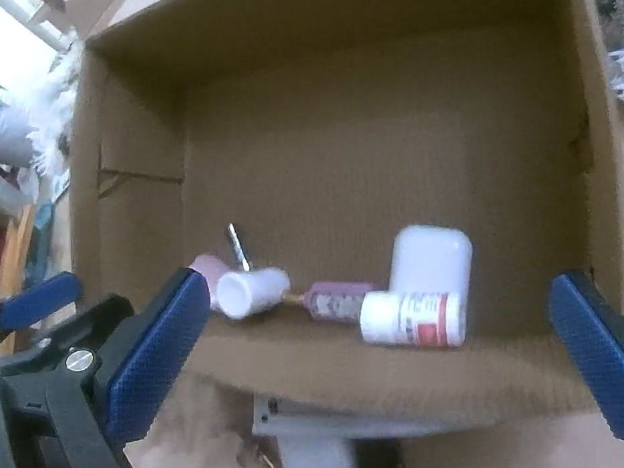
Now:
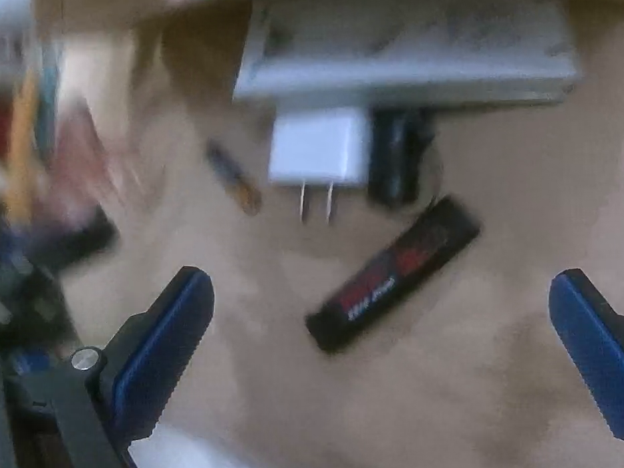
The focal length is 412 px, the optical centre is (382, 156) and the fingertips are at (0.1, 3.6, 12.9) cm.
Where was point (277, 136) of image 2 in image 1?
[287, 457]
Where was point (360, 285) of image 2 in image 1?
out of view
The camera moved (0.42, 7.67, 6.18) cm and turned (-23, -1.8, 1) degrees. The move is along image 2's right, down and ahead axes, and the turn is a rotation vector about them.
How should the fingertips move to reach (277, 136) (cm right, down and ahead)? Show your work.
In image 1: (287, 457)
Lens distortion: too large to triangulate
Depth by eye: about 15.8 cm
Right of the camera = (x - centre x) * depth / focal length = (277 - 382) * 15.8 / 412 = -4.0 cm
Down from the camera = (y - centre y) * depth / focal length = (136 - 156) * 15.8 / 412 = -0.8 cm
From the fingertips = (right, down, depth) - fingertips = (-4.0, -0.8, 15.8) - (0.1, 3.6, 12.9) = (-4.1, -4.4, 2.9) cm
Between the fingers? no
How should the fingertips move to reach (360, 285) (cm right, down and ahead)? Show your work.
In image 1: out of view, so can't triangulate
Depth by eye: about 15.2 cm
Right of the camera: about -0.9 cm
Down from the camera: about 4.9 cm
From the fingertips = (right, down, depth) - fingertips = (-0.9, 4.9, 15.2) - (0.1, 3.6, 12.9) = (-1.0, 1.3, 2.3) cm
Between the fingers? no
